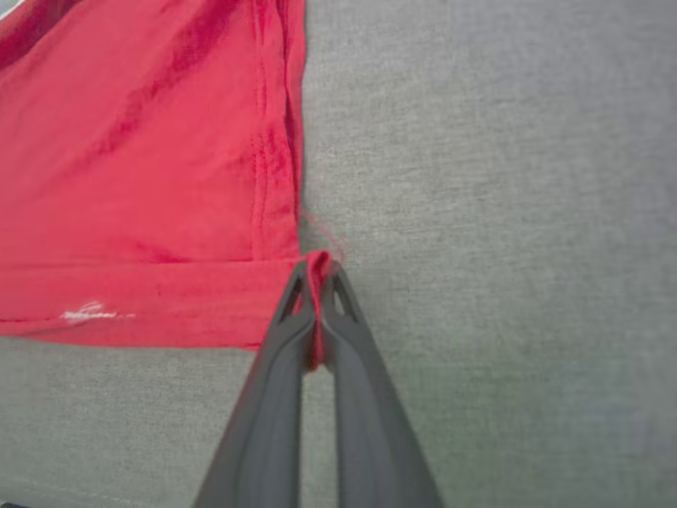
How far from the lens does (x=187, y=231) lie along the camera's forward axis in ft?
0.524

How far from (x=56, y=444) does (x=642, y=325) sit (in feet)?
0.833

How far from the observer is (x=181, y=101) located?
0.188 m

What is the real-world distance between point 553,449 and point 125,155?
0.777 ft

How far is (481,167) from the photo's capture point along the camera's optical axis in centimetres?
14.3

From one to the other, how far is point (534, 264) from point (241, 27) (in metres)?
0.196

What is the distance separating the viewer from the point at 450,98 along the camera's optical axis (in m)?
0.155

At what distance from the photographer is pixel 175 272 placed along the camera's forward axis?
0.501 ft

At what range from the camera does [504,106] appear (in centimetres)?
14.9

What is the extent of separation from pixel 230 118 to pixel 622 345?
7.61 inches

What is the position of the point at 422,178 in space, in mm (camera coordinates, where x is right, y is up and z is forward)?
(35, 32, 147)

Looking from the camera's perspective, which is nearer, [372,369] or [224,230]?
[372,369]

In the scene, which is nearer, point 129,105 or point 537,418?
point 537,418

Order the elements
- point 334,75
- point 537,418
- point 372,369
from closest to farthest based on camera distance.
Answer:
1. point 372,369
2. point 537,418
3. point 334,75

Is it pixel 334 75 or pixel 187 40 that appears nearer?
pixel 334 75

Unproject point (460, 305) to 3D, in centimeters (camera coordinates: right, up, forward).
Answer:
(4.5, -1.9, 13.2)

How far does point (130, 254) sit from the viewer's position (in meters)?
0.165

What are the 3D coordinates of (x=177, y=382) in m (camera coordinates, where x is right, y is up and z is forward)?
(-0.071, -0.056, 0.146)

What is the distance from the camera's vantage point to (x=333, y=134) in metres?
0.160

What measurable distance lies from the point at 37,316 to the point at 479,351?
212 millimetres

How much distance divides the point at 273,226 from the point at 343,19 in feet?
0.409

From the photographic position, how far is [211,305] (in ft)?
0.484

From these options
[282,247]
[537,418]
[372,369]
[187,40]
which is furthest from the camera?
[187,40]
